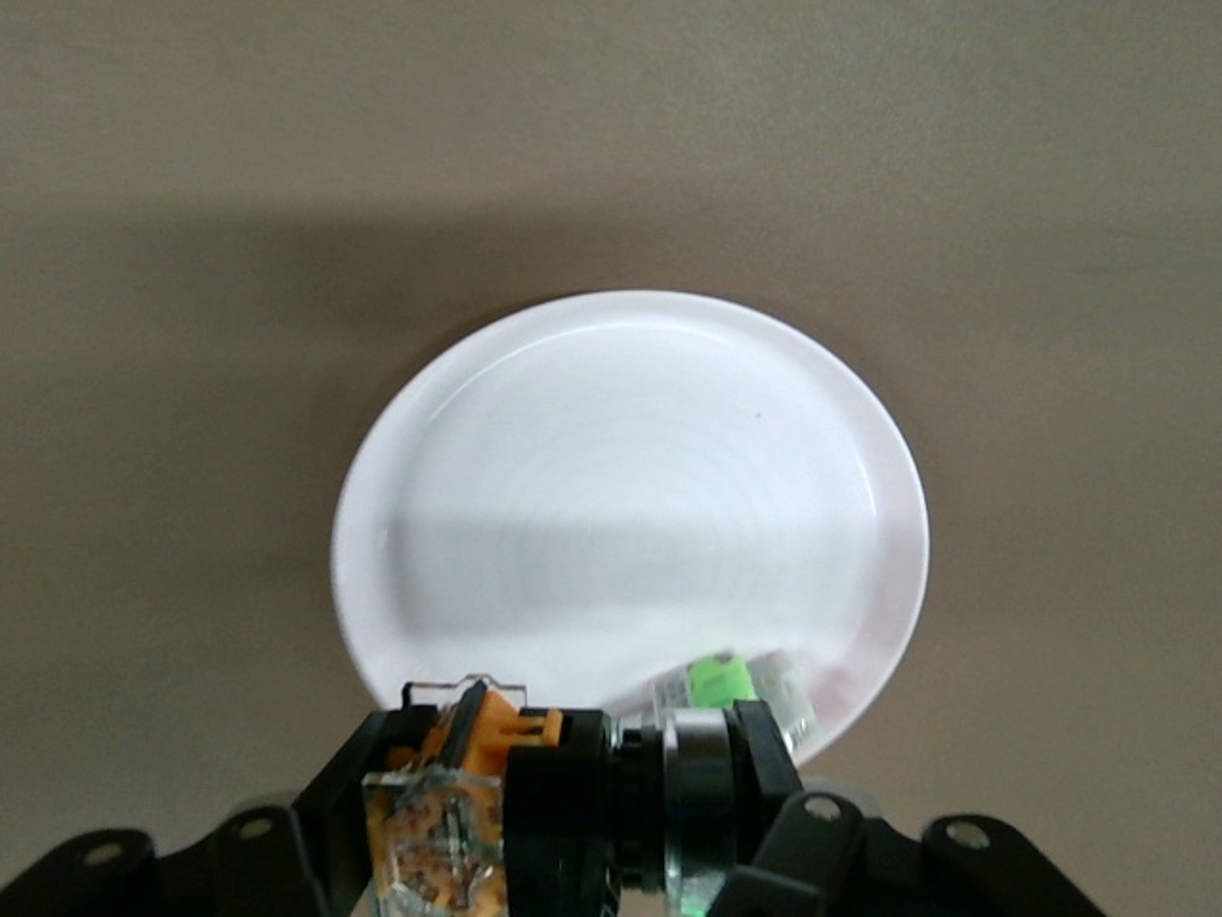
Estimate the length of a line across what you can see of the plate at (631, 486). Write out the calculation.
Actual size ≈ 17.7 cm
Opposite edges: (348, 475), (926, 550)
Size in pixels = sqrt((926 - 348)^2 + (550 - 475)^2) = 583 px
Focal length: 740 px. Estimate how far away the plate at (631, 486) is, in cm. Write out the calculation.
Depth = focal length * actual size / size in pixels = 740 * 17.7 / 583 = 22.5 cm
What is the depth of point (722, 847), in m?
0.12
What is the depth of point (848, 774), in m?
0.28
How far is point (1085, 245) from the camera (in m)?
0.21
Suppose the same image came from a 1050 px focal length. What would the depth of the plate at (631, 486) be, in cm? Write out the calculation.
Depth = focal length * actual size / size in pixels = 1050 * 17.7 / 583 = 31.9 cm
